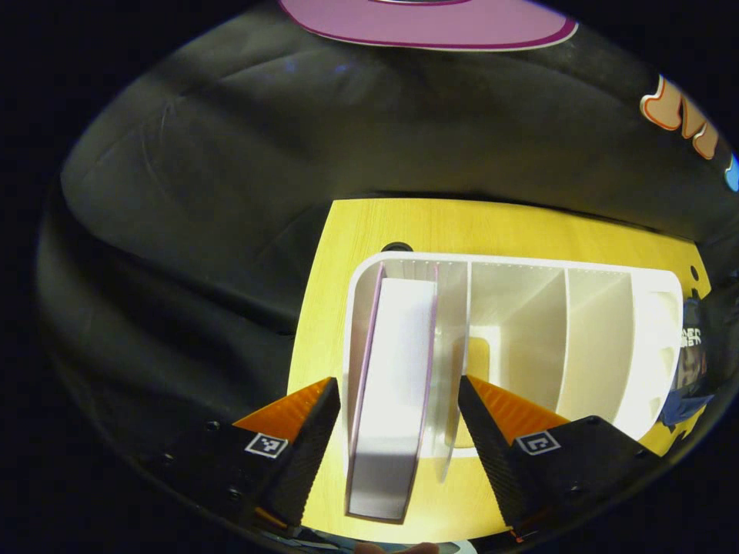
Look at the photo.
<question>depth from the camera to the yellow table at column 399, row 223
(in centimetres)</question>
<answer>35.2 centimetres.</answer>
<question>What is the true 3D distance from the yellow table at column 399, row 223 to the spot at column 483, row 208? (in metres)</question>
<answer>0.140 metres.</answer>
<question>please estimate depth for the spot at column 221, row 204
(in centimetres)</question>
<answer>29.3 centimetres.</answer>
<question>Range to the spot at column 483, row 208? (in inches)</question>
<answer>13.6 inches.</answer>
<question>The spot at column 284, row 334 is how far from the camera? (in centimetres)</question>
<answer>45.3 centimetres.</answer>
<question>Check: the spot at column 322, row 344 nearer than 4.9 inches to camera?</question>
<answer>No.</answer>
